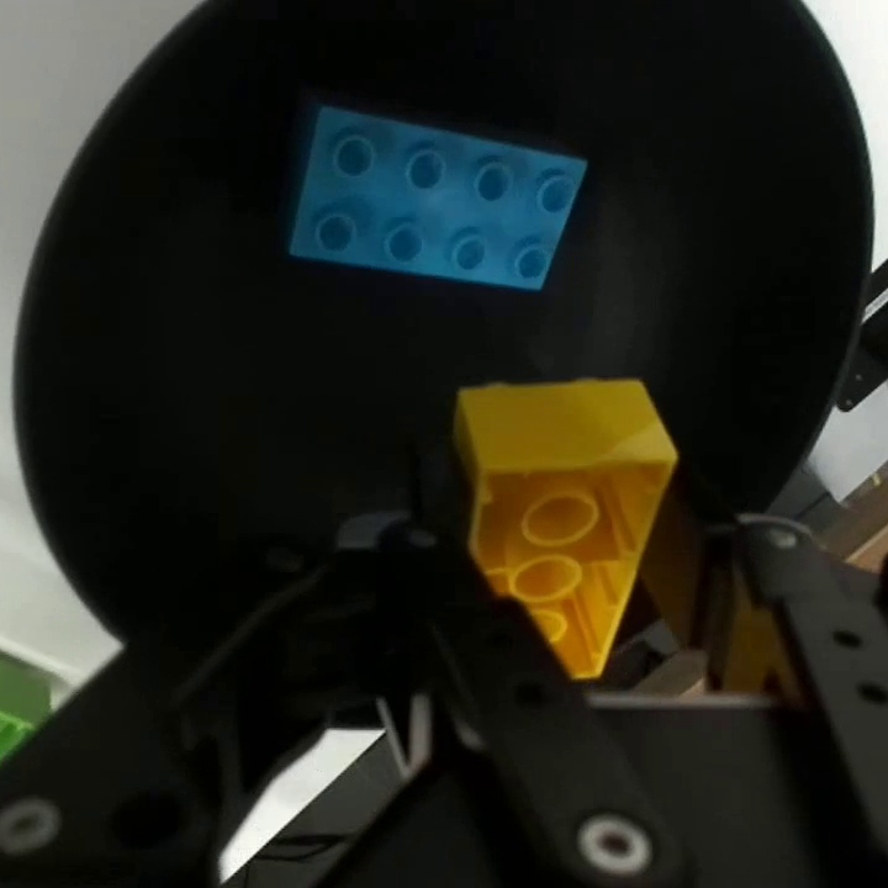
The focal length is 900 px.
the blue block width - 3 cm
